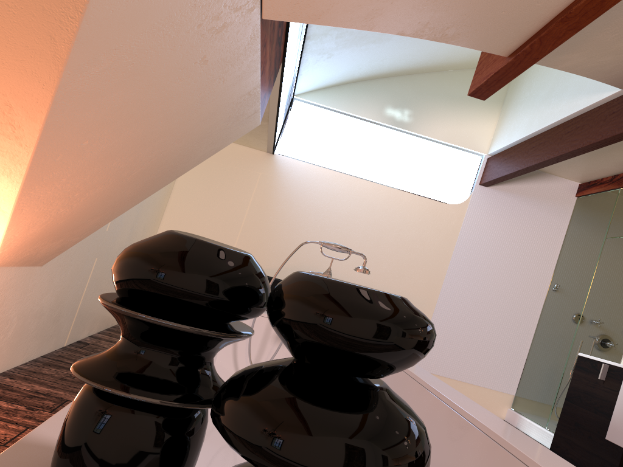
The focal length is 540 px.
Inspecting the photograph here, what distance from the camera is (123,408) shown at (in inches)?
14.9

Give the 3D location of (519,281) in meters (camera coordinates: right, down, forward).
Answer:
(2.10, 0.27, 5.45)

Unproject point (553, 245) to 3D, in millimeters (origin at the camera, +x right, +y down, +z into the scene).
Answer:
(2469, -99, 5490)

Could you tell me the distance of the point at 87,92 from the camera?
1370mm

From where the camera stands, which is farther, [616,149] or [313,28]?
[616,149]

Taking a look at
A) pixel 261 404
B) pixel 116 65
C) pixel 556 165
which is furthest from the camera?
pixel 556 165

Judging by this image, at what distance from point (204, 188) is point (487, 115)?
9.65 ft

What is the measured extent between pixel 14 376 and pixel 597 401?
265 centimetres

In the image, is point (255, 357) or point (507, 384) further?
point (507, 384)

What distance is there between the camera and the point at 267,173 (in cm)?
525

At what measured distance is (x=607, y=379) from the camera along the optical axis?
2.12 meters

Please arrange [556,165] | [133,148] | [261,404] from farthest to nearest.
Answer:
[556,165], [133,148], [261,404]

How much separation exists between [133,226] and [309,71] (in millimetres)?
2026

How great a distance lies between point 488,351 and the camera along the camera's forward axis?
213 inches

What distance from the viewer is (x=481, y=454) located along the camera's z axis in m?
1.10

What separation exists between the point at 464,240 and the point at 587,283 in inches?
46.0

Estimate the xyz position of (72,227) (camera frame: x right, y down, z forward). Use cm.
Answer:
(-106, -12, 239)

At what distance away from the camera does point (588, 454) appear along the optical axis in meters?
2.10

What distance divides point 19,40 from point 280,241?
4091mm

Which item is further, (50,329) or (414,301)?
(414,301)

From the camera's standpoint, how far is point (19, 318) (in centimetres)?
264

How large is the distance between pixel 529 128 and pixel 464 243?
1.27 metres

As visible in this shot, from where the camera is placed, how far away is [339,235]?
5.29 meters
